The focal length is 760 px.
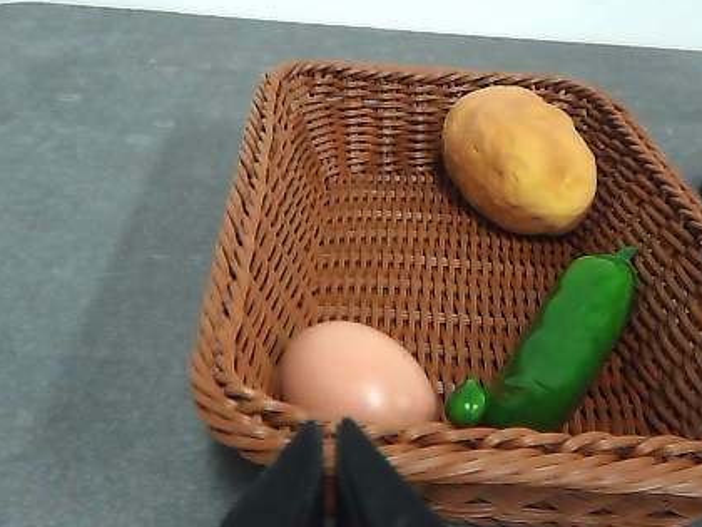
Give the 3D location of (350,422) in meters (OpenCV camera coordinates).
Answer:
(0.000, 0.025, 0.118)

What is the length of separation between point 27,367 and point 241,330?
11.0cm

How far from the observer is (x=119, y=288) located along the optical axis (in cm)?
34.4

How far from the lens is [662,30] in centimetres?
71.6

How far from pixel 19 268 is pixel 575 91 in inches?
11.78

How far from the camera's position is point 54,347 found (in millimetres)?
307

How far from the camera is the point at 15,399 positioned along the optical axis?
28.0cm

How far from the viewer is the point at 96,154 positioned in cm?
45.4

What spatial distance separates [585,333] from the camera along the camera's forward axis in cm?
28.4

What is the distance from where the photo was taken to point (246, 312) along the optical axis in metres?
0.25

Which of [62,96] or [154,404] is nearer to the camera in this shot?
[154,404]

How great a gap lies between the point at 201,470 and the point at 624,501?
0.14 meters

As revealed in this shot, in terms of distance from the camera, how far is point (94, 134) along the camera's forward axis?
476 millimetres

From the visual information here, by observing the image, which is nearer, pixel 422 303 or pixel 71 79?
pixel 422 303

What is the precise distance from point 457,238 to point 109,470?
0.682ft

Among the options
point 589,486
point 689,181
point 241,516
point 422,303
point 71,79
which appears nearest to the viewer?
point 241,516

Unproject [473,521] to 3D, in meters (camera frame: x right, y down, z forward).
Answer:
(0.040, 0.083, 0.248)

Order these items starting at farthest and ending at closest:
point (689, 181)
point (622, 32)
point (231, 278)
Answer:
point (622, 32)
point (689, 181)
point (231, 278)

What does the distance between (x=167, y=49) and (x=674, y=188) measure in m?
0.45

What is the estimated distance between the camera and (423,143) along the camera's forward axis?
434 millimetres

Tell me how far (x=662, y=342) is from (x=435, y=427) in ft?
0.44

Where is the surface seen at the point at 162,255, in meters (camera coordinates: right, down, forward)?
(-0.092, -0.004, 0.368)

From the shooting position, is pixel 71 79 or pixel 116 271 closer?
pixel 116 271
